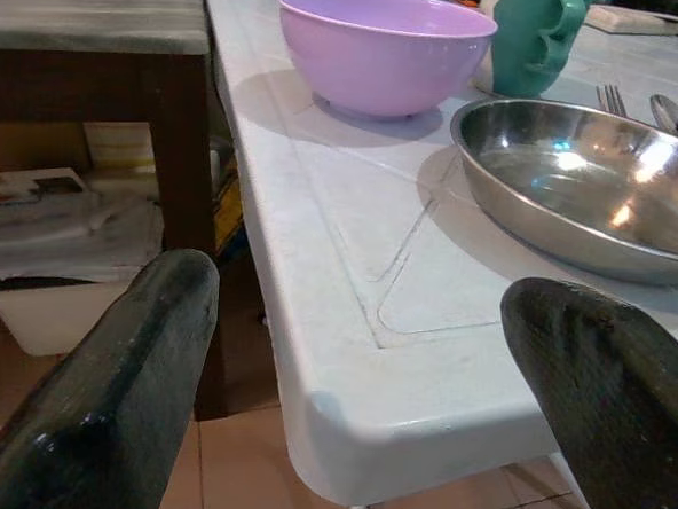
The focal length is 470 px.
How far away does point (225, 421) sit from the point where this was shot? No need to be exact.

~88 centimeters

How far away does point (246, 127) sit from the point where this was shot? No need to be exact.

~29 centimeters

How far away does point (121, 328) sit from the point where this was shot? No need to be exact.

~7 centimeters

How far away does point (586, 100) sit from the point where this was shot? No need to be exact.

~40 centimeters

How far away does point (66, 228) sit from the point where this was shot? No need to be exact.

~85 centimeters

